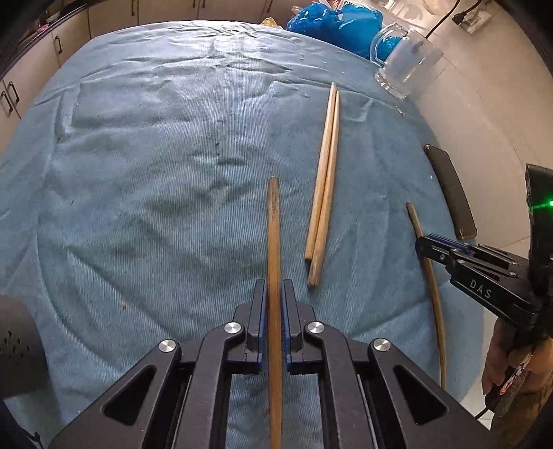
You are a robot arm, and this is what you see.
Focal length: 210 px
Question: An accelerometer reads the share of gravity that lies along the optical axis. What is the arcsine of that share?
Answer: 64 deg

